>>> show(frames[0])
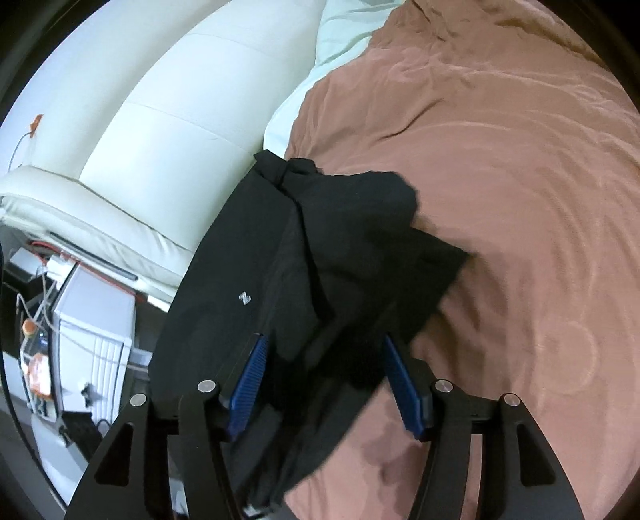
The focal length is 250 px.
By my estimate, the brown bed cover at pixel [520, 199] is 13.1cm from the camera.
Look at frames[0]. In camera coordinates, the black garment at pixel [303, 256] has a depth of 18.7cm.
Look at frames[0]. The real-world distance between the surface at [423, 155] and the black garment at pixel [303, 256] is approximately 14.8cm.
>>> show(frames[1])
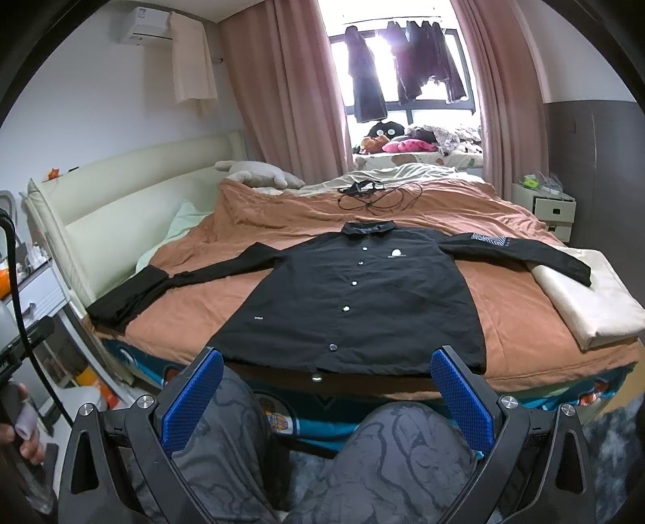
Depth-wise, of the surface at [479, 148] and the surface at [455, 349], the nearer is the surface at [455, 349].
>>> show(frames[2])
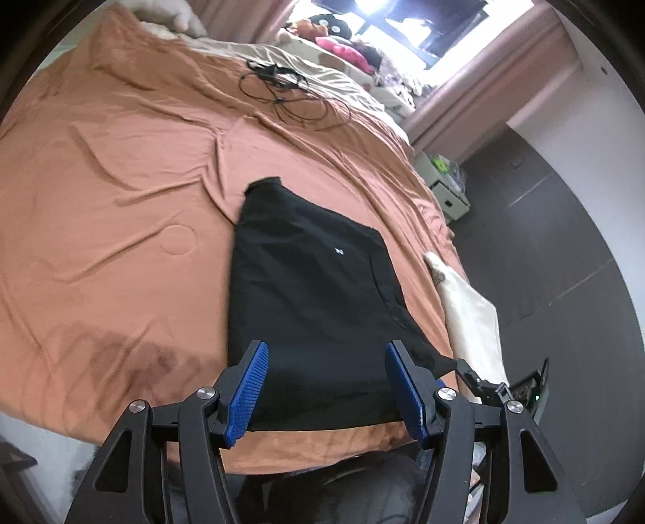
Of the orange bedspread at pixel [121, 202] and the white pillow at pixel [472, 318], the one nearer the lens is the orange bedspread.
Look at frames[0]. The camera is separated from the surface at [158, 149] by 38.8cm.
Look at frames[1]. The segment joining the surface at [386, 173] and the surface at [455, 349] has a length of 143.8cm.
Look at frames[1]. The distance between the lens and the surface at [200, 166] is 150.9cm.
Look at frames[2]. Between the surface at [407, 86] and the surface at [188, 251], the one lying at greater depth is the surface at [407, 86].
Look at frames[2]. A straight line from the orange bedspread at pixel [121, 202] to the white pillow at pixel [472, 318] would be 80.5cm long.
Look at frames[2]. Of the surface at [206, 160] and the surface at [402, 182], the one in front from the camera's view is the surface at [206, 160].
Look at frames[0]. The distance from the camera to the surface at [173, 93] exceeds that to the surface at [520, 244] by 23.0cm.
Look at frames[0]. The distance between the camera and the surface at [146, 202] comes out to 41.4cm.
